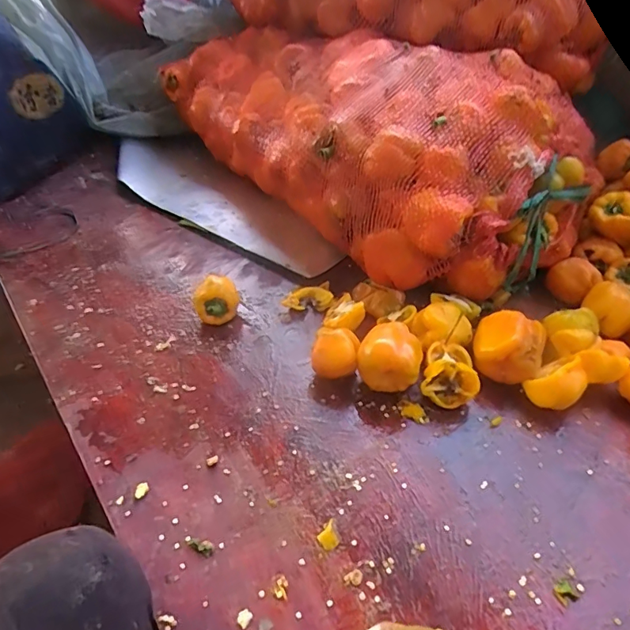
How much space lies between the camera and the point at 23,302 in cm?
64.3

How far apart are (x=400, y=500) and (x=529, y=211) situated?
1.234ft

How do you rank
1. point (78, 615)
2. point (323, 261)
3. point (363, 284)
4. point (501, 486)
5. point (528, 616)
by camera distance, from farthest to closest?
point (323, 261) > point (363, 284) > point (501, 486) > point (528, 616) > point (78, 615)

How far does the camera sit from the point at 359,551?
398 millimetres

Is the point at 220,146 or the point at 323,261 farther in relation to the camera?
the point at 220,146

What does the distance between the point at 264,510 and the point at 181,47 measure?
0.999 meters

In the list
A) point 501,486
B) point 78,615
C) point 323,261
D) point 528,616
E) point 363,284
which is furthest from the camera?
point 323,261

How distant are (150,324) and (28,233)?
349 millimetres

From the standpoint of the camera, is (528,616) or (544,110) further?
(544,110)

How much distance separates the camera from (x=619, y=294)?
567 mm

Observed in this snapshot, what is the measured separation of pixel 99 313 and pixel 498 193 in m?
0.541

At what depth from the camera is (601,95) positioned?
0.856 meters

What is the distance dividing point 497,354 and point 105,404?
0.438 metres

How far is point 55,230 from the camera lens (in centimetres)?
78.9

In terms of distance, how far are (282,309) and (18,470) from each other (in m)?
0.617

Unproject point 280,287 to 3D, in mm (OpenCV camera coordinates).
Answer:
(-50, -40, 680)

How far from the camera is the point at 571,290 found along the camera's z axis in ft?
2.060

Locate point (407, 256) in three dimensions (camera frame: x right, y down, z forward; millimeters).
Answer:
(119, -76, 599)

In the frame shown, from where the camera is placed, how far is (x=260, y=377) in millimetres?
548

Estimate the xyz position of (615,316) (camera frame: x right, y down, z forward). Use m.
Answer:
(0.362, 0.002, 0.561)

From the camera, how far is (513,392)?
0.530m

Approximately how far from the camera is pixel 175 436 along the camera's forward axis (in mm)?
486

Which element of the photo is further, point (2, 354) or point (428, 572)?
point (2, 354)
